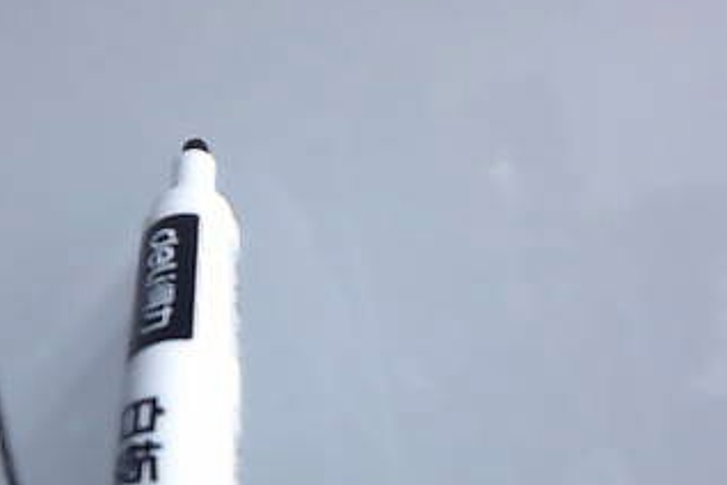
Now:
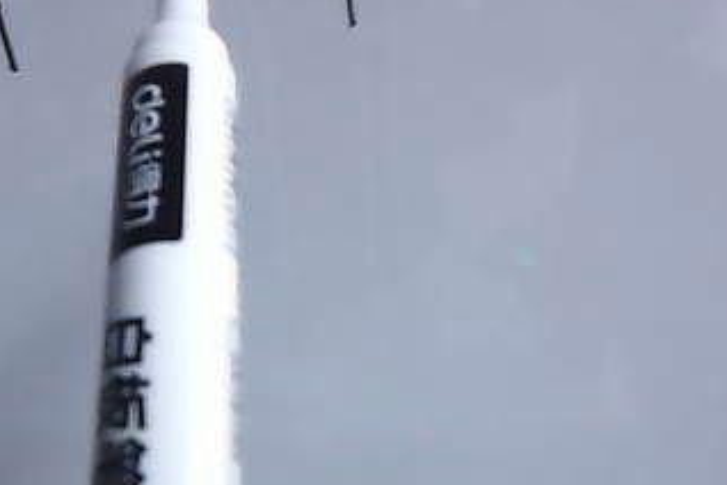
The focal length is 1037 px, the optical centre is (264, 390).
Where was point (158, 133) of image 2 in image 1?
moved
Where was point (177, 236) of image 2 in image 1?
moved
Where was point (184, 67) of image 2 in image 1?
moved
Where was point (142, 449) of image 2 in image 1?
moved
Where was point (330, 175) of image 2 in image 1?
out of view
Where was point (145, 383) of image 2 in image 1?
moved
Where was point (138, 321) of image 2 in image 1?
moved
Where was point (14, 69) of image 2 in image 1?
out of view
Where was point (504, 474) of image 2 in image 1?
out of view
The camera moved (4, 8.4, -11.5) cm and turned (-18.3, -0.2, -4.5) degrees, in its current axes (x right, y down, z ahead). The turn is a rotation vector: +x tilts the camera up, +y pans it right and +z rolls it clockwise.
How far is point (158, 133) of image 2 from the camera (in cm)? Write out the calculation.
Same point in image 1: it moved, so can't triangulate
Depth by eye ≈ 11.8 cm
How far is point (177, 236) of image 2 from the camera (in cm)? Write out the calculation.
Same point in image 1: it moved, so can't triangulate
Depth by eye ≈ 11.1 cm
